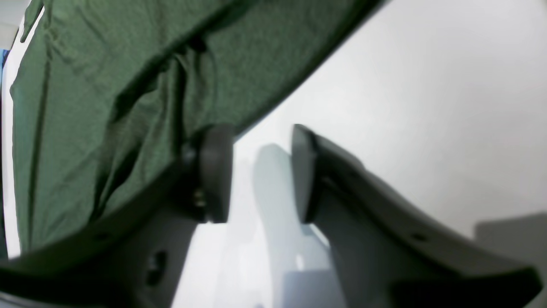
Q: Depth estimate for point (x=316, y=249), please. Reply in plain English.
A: From the viewpoint of this photo, point (x=316, y=249) is 4.5 inches away.
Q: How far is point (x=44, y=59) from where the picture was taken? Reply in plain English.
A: The scene depth at point (x=44, y=59) is 14.3 inches.
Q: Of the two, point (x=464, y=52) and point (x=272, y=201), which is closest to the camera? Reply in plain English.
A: Between point (x=464, y=52) and point (x=272, y=201), the one more in the foreground is point (x=464, y=52).
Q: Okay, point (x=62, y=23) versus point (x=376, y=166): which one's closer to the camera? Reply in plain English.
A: Point (x=62, y=23) and point (x=376, y=166) differ in depth, and the closer of them is point (x=376, y=166).
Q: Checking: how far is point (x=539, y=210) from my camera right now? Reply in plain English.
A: In camera coordinates, point (x=539, y=210) has a depth of 3.0 inches.
